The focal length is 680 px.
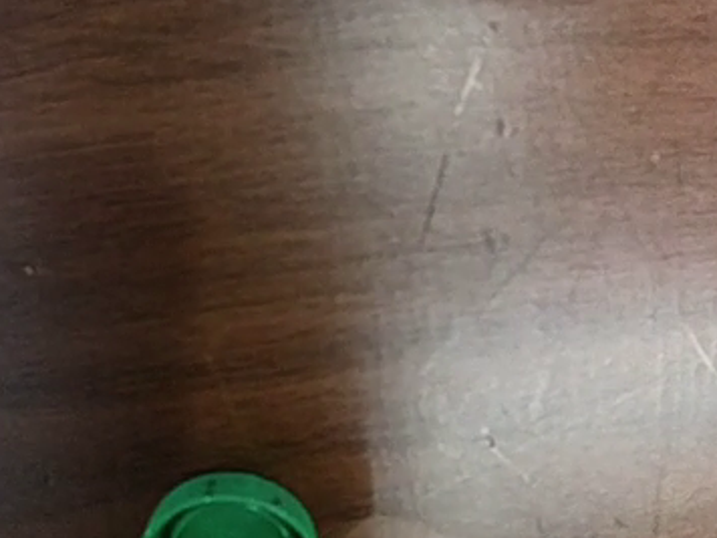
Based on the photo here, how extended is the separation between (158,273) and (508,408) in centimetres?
6.3

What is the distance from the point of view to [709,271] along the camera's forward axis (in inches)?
4.62

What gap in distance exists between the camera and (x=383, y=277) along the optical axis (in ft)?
0.357

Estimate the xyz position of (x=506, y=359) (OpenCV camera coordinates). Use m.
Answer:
(0.025, 0.015, 0.114)

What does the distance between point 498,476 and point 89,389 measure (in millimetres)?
73

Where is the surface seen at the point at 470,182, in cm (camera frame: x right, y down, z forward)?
(1.8, -1.4, 10.8)

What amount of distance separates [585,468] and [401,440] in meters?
0.037

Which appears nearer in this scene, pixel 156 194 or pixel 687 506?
pixel 156 194

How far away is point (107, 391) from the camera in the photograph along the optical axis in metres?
0.105

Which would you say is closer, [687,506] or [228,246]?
[228,246]

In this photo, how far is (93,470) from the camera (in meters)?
0.106

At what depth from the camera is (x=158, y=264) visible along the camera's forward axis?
10.3cm

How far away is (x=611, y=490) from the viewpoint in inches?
4.76

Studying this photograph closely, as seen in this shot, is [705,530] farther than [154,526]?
Yes

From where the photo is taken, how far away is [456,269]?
0.110 metres

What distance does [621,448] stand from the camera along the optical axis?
12.0cm

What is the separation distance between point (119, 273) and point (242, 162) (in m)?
0.026

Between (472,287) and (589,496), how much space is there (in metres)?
0.049

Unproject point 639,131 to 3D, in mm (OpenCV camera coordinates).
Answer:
(50, -24, 112)

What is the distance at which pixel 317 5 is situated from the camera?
101 mm

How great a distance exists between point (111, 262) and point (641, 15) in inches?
3.95
